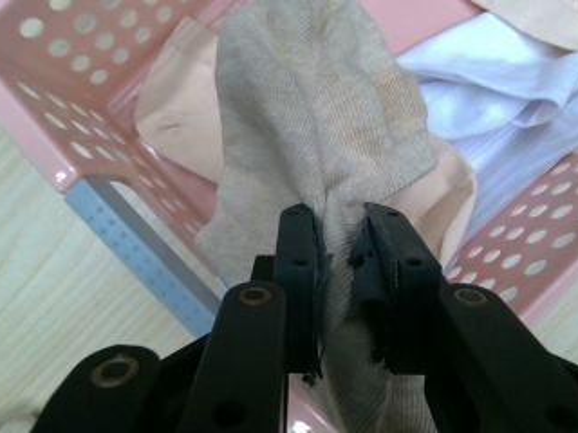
The range from the camera to the beige sock at (x=320, y=136) is 0.094m.
From where the picture was taken, point (x=546, y=33) is about 0.201m away.
Out of point (x=167, y=208) and the pink basket at (x=8, y=100), the one further from the camera is point (x=167, y=208).
The distance from the pink basket at (x=8, y=100) to point (x=313, y=141) is 0.115m.
The distance between the lens and point (x=526, y=179) is 0.202m.
Of point (x=528, y=204) and point (x=313, y=141), the lower depth value goes to point (x=313, y=141).
The image puts point (x=176, y=201) at a depth of 0.195m.
The depth of point (x=522, y=204) is 0.192m.
